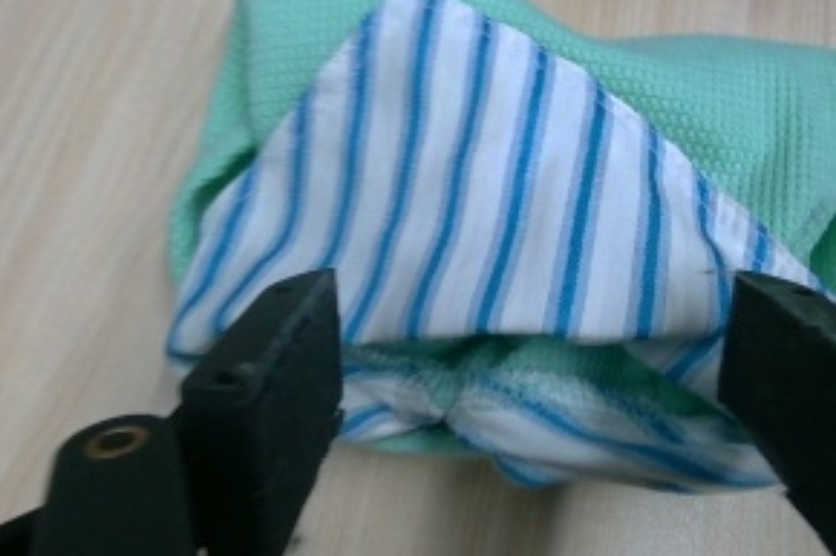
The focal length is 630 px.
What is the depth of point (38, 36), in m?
0.180
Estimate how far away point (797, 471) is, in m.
0.081
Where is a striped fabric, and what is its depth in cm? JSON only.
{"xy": [523, 229], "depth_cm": 10.9}
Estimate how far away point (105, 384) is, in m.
0.153
